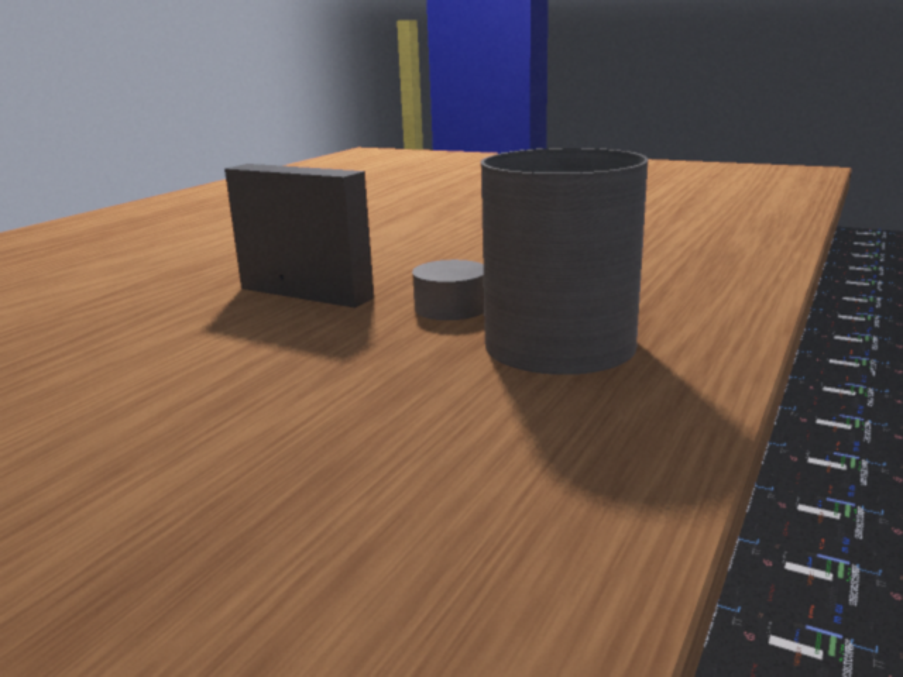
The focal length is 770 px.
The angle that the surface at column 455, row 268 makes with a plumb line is 90°.
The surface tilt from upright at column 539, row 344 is 0°.
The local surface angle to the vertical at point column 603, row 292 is 0°.
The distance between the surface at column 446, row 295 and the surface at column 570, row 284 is 4.8 inches.
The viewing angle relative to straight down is 69°.
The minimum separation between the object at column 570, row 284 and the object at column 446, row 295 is 1.1 inches.
